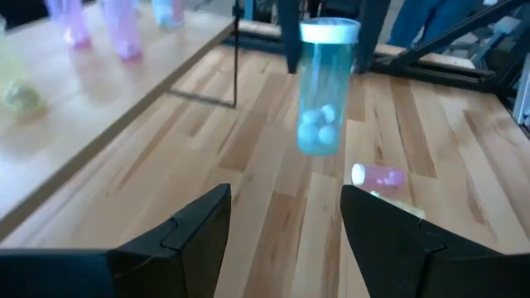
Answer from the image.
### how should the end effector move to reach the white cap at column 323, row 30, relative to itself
1.7 cm to the right, then 6.6 cm up, then 4.3 cm forward

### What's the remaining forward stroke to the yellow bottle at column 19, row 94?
8.9 cm

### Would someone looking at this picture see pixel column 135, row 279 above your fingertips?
no

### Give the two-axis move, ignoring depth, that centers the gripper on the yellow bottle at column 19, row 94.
18.2 cm to the left, then 2.9 cm up

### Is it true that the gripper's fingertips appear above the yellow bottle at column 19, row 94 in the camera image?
no

